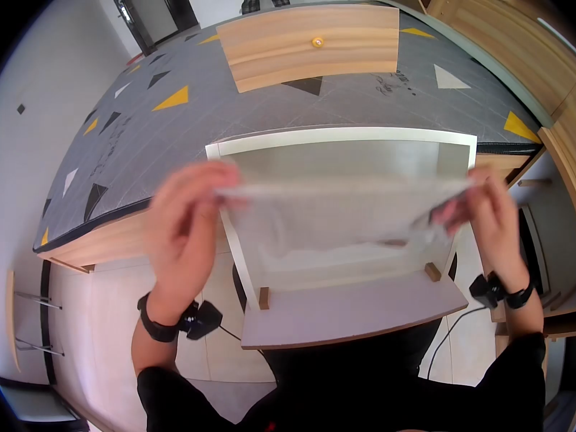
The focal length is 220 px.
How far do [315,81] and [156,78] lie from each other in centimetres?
74.6

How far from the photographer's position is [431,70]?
1.347 ft

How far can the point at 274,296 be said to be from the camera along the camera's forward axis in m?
0.368

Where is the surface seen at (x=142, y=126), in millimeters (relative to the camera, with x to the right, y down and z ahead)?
(-427, -267, 507)

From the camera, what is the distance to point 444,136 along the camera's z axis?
8.78 inches

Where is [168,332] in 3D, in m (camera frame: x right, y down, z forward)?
(-0.137, 0.127, 0.197)

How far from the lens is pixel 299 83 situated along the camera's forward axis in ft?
1.451

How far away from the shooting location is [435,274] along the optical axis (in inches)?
13.20

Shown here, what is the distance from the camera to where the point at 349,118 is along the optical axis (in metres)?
0.354

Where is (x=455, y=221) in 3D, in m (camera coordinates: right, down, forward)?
(0.186, 0.003, 0.196)

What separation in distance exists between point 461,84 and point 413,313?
58.3cm

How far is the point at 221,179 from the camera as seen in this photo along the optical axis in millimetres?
144

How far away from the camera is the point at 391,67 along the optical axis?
414mm

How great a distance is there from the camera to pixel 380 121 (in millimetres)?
341
